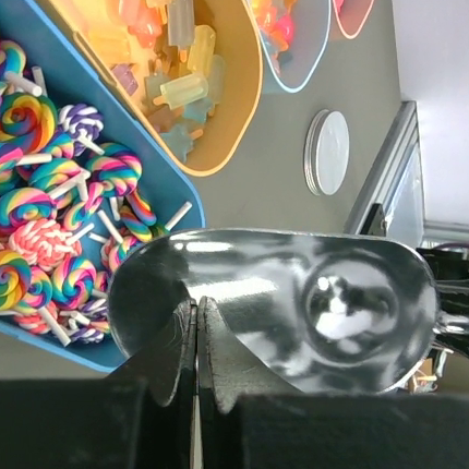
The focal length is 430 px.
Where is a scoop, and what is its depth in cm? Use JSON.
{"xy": [335, 311], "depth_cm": 15.1}
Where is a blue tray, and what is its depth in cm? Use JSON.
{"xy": [73, 82], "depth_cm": 17.1}
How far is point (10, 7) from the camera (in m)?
0.144
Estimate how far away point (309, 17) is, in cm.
32.0
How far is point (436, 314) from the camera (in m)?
0.149
